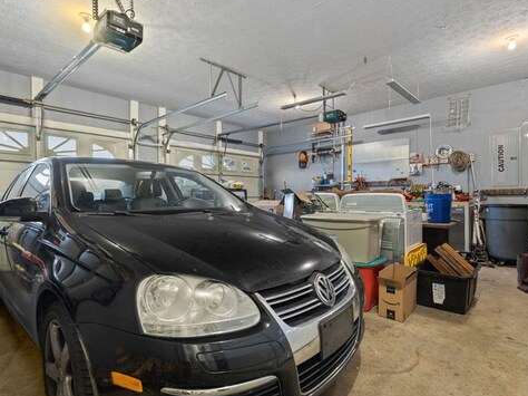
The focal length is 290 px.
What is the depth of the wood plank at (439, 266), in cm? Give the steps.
Edge pixels: (427, 255), (451, 275)
Actual span ≈ 30.8 cm
Apparent span = √((451 - 427)² + (275 - 255)²) = 31 px
Depth = focal length × actual span / apparent span = 290 × 30.8 / 31 = 288.1 cm
